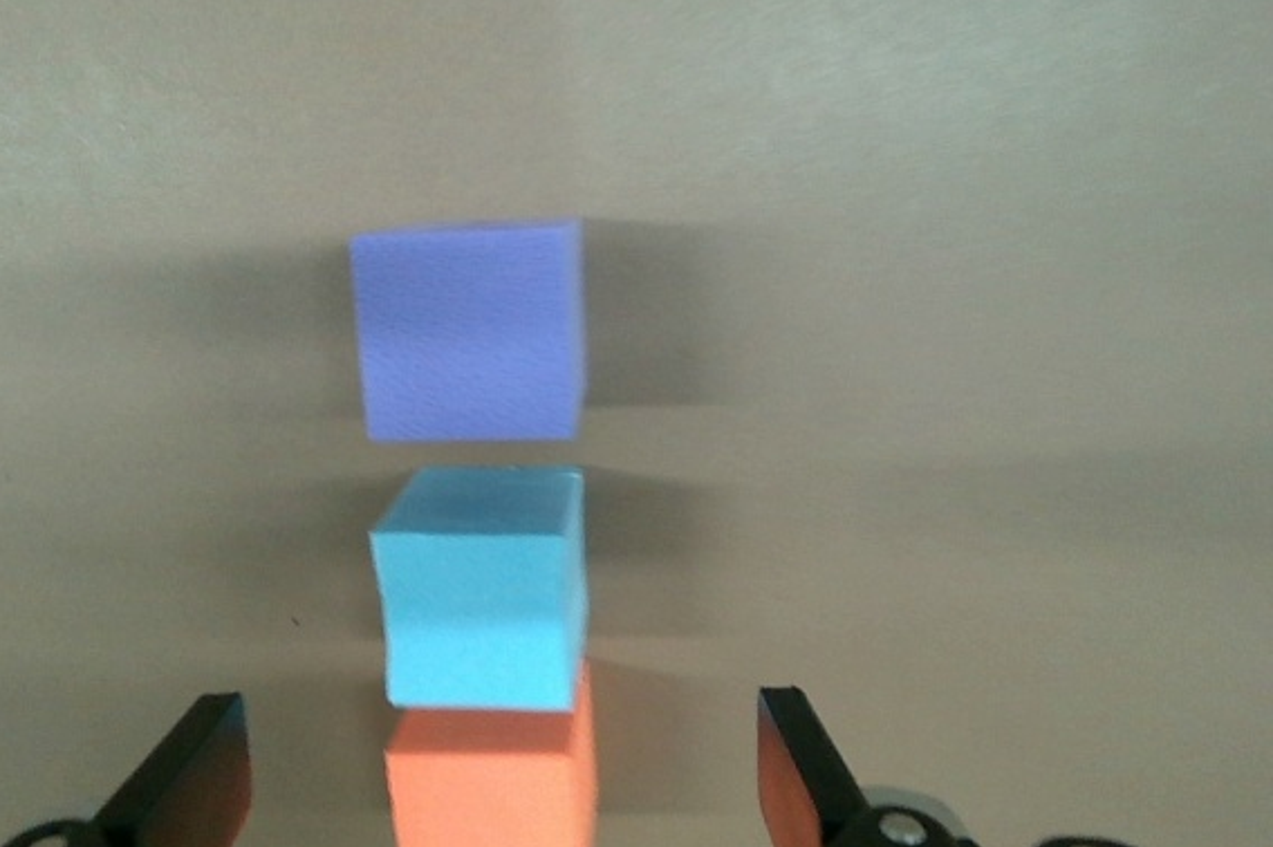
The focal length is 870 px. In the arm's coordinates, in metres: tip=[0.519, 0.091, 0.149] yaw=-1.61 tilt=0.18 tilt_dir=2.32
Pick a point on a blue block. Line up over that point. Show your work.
Blue block: at (478, 545)
Going straight down, the gripper lands at: (561, 516)
Offset right in the image: about -0.023 m
Offset up in the image: about -0.005 m
Image right, in the arm's axes = (cos(yaw), sin(yaw)) = (cos(-1.61), sin(-1.61)) = (-0.039, -0.999)
Image up, in the arm's axes = (-sin(yaw), cos(yaw)) = (0.999, -0.039)
Move = offset right * image right + offset up * image up = -0.023 * (-0.039, -0.999) + (-0.005) * (0.999, -0.039) = (-0.004, 0.023) m
Goal = tip + move = (0.519, 0.091) + (-0.004, 0.023) = (0.515, 0.114) m
Distance to move = sqrt((-0.004)^2 + 0.023^2) = 0.023 m
Already lined up (within 0.02 m)? 0.023 >= 0.02, so no
